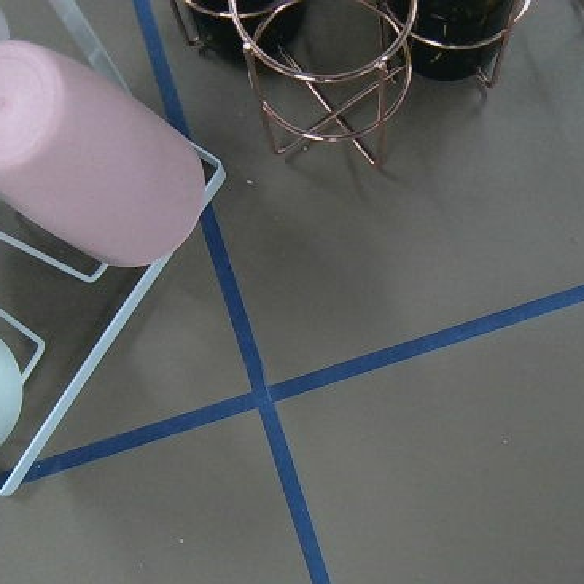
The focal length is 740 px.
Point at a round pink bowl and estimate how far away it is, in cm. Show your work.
Location: (70, 150)
Edge pixels: (28, 216), (119, 87)
Span in pixels = sqrt((119 - 28)^2 + (216 - 87)^2) = 158 px
Physical span ≈ 6.5 cm
Distance from the camera = focal length * physical span / span in pixels = 740 * 6.5 / 158 = 30.4 cm
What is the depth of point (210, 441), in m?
0.423
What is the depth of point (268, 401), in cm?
42.8
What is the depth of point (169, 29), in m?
0.454
